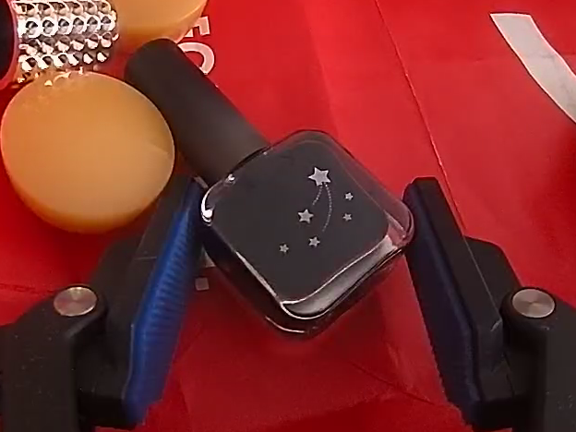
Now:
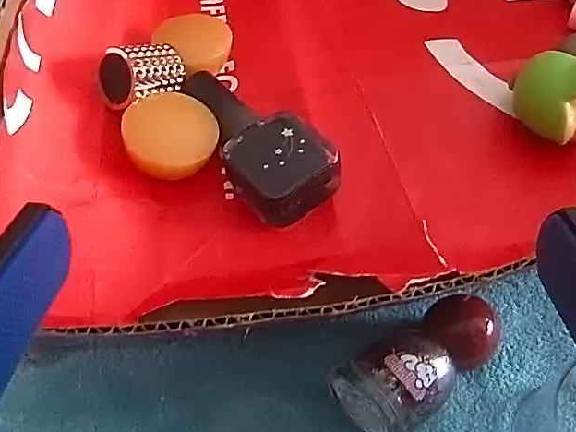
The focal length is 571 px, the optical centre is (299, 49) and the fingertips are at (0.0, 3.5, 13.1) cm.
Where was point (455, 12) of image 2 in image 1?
out of view
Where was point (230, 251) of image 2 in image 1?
[205, 386]
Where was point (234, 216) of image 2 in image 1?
[207, 319]
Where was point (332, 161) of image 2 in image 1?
[400, 240]
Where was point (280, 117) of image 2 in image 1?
[302, 141]
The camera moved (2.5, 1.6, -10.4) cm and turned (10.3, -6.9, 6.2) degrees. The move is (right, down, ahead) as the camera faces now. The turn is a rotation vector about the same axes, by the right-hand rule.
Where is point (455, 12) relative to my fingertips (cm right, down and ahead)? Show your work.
Same point in image 1: out of view, so can't triangulate
Depth ≈ 31.2 cm
Right of the camera ≈ 8.7 cm
Down from the camera ≈ -2.1 cm
Offset = (right, down, depth) − fingertips = (8.7, -2.1, 31.2) − (0.0, 3.5, 13.1) = (8.7, -5.6, 18.1) cm
Would the fingertips close on that exact spot? no
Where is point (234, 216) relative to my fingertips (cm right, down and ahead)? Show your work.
Same point in image 1: (207, 319)
Lens distortion: large, but it has little effect on this depth
Corrected for the turn = (207, 319) rotated by (-10.3, 6.9, -6.2) degrees = (309, 460)
Shift in y = 460 − 216 = 244 px
Pixels from centre = 460 − 49 = 411 px
Depth = (focal length × move down − pixels from centre × move ahead) ÷ shift = (571 × 1.6 − 411 × (-10.4)) ÷ 244 = (913.6 − (-4274.4)) ÷ 244 = 5188 ÷ 244 = 21.3 cm
Right of the camera ≈ -2.5 cm
Down from the camera ≈ 6.4 cm
Offset = (right, down, depth) − fingertips = (-2.5, 6.4, 21.3) − (0.0, 3.5, 13.1) = (-2.5, 2.9, 8.2) cm
Would the fingertips close on that exact spot? no
